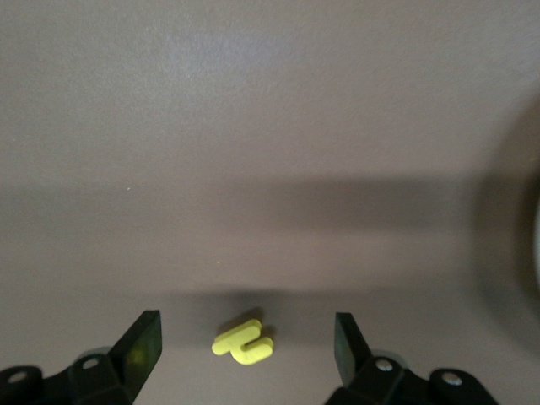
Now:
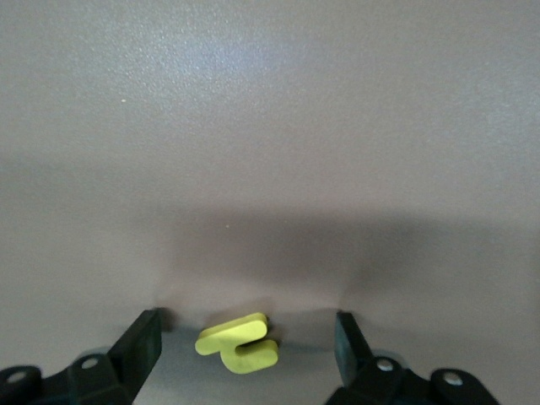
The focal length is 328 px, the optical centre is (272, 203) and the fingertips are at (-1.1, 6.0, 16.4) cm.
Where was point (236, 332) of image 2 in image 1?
[239, 336]
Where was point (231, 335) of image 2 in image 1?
[235, 338]
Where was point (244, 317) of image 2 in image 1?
[243, 323]
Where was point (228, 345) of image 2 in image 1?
[234, 345]
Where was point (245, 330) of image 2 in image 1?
[245, 334]
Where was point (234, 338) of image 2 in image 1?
[238, 340]
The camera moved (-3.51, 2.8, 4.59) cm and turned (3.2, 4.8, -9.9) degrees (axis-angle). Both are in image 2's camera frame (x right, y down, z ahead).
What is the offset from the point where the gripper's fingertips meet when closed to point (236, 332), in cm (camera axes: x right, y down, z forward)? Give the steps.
In image 1: (239, 336)
Lens distortion: small
With the camera's turn undone = (239, 336) rotated by (-3.2, -4.8, 9.9) degrees = (185, 350)
Disparity in x = 185 - 236 = -51 px
Pixels from centre = 185 - 272 = -87 px
Depth = (focal length * move right - pixels from centre * move ahead) / disparity = (328 * (-3.51) - (-87) * 4.59) / (-51) = (-1151.28 - (-399.33)) / (-51) = -751.95 / (-51) = 14.7 cm
Right of the camera = (x - centre x) * depth / focal length = (236 - 272) * 14.7 / 328 = -1.6 cm
Down from the camera = (y - centre y) * depth / focal length = (332 - 203) * 14.7 / 328 = 5.8 cm
Offset = (right, down, depth) - fingertips = (-1.6, 5.8, 14.7) - (-1.1, 6.0, 16.4) = (-0.5, -0.2, -1.7) cm
If I closed now, would that point be between the fingertips? yes
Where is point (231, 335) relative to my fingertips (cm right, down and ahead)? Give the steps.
In image 1: (235, 338)
Lens distortion: small
With the camera's turn undone = (235, 338) rotated by (-3.2, -4.8, 9.9) degrees = (180, 351)
Disparity in x = 180 - 231 = -51 px
Pixels from centre = 180 - 272 = -92 px
Depth = (focal length * move right - pixels from centre * move ahead) / disparity = (328 * (-3.51) - (-92) * 4.59) / (-51) = (-1151.28 - (-422.28)) / (-51) = -729 / (-51) = 14.3 cm
Right of the camera = (x - centre x) * depth / focal length = (231 - 272) * 14.3 / 328 = -1.8 cm
Down from the camera = (y - centre y) * depth / focal length = (335 - 203) * 14.3 / 328 = 5.8 cm
Offset = (right, down, depth) - fingertips = (-1.8, 5.8, 14.3) - (-1.1, 6.0, 16.4) = (-0.7, -0.2, -2.1) cm
If I closed now, would that point be between the fingertips? yes
